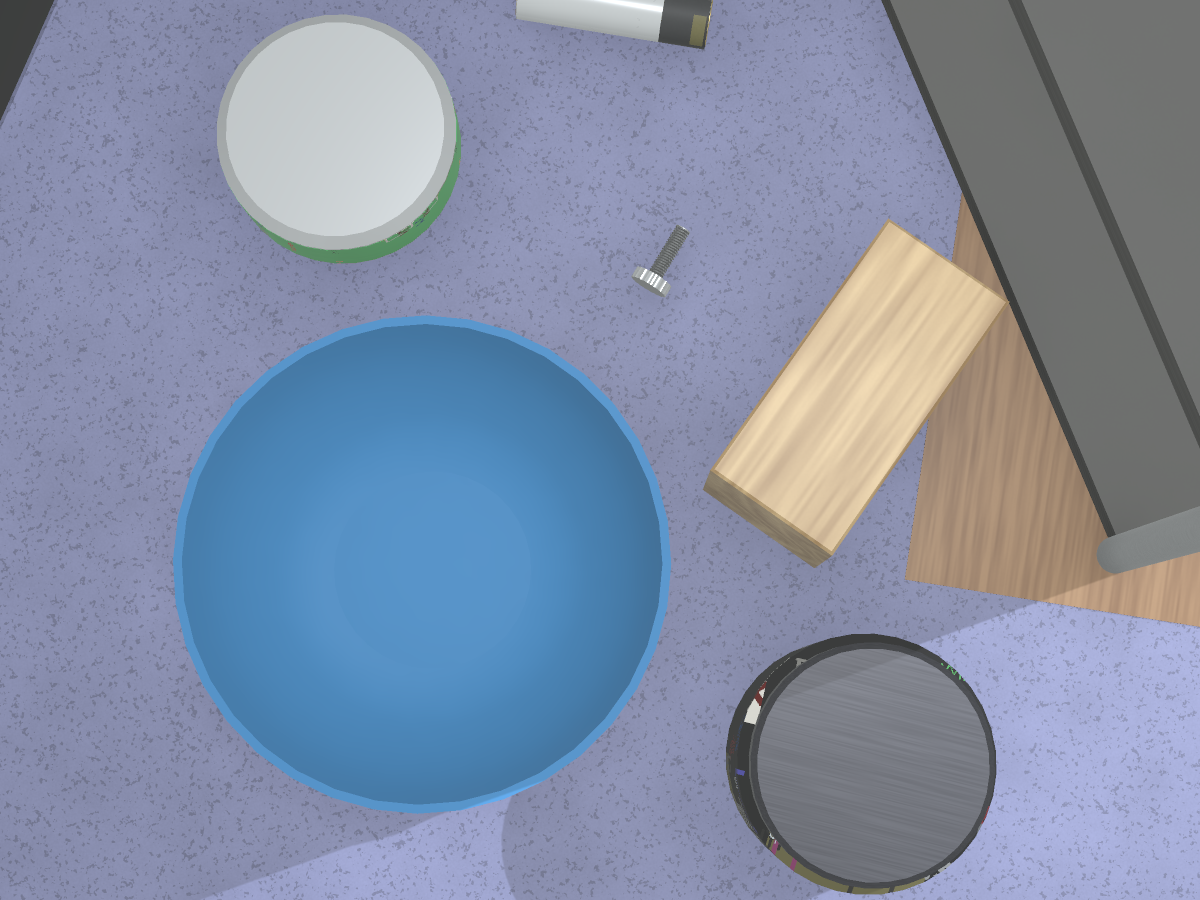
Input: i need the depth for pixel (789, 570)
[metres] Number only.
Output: 0.855
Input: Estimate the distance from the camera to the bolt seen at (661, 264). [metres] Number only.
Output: 0.858
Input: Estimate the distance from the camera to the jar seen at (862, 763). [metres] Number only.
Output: 0.741
